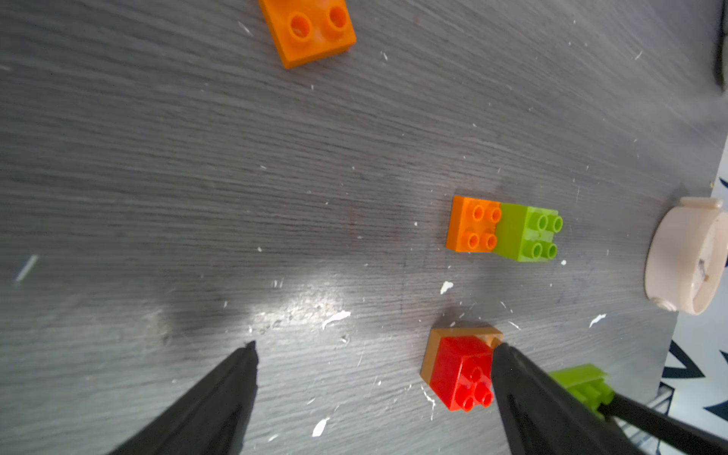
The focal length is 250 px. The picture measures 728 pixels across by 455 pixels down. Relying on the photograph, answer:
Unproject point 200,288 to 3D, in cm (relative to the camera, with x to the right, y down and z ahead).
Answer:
(-7.0, 2.6, 10.4)

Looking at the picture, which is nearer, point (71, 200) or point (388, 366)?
point (71, 200)

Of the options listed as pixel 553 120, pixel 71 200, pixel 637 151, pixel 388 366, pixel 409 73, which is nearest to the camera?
pixel 71 200

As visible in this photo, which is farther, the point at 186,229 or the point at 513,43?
the point at 513,43

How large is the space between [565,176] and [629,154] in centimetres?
11.4

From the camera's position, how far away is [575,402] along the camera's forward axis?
66 mm

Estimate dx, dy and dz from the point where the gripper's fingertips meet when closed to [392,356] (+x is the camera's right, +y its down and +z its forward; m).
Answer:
(0.013, 0.028, 0.061)

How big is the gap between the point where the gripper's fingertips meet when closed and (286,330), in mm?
49

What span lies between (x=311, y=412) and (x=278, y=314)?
5.8cm

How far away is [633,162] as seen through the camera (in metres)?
0.261

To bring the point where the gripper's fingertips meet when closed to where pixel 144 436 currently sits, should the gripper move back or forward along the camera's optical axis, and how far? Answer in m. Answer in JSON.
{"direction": "back", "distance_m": 0.038}

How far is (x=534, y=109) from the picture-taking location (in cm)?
17.9

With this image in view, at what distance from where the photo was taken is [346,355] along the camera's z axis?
0.141m

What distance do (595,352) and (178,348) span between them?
400mm

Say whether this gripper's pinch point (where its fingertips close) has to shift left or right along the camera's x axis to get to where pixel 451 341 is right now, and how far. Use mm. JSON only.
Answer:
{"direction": "right", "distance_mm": 49}

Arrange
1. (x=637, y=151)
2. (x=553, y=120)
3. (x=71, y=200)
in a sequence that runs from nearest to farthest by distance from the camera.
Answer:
(x=71, y=200) < (x=553, y=120) < (x=637, y=151)

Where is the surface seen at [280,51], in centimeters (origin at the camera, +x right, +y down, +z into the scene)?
(-3.5, -6.1, 9.9)

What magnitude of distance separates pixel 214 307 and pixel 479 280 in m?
0.162

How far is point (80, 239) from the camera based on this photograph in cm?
8.6

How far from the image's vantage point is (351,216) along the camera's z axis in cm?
12.9

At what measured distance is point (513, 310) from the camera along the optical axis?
0.677 feet

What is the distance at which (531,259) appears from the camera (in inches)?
6.10

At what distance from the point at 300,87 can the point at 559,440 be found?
0.138 meters

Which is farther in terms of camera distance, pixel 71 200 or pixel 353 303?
pixel 353 303

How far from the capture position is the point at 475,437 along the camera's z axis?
0.210 meters

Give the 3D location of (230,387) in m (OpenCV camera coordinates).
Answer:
(-0.044, 0.050, 0.080)
